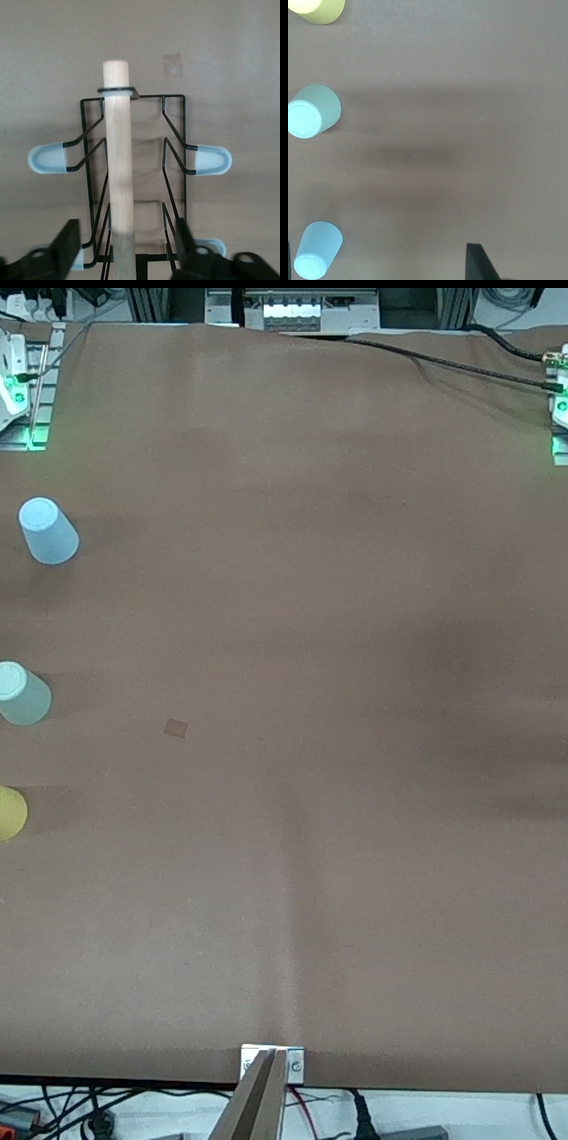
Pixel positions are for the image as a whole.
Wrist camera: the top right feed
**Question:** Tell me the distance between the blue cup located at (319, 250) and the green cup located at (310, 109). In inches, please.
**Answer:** ~9.8 in

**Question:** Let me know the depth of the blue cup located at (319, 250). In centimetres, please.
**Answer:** ~49.0 cm

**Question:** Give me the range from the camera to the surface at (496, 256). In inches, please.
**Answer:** ~23.5 in

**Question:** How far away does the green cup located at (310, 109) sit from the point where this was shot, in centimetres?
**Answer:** ~39.5 cm

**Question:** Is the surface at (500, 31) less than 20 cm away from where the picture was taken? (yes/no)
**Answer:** No

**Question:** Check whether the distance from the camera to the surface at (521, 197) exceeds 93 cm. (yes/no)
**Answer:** No

